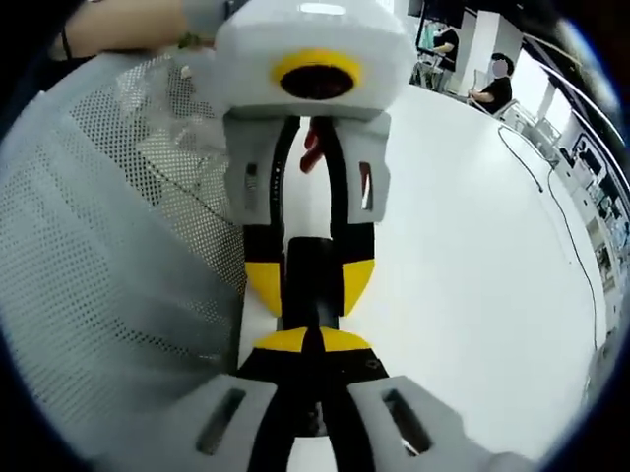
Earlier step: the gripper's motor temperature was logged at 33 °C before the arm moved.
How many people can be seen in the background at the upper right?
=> Two people can be seen there.
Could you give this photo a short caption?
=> Robot gripper beside a mesh basket
Where along the depth axis is the point at 314,280, counting from the camera? Answer in a sentence.
=> The photo places the point at 314,280 at a depth of 14.0 centimeters.
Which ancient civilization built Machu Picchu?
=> Machu Picchu was built by the Inca civilization in the 15th century.
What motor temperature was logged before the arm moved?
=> The motor temperature was logged at 33 °C.
Depth estimate for the point at 229,141, please. Answer in a sentence.
=> Looking through the camera, the point at 229,141 is about 9.2 centimeters away.
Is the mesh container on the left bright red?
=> No, it's whitish-grey.
camera to the point at 440,88 longer than camera to the point at 462,332?
=> yep
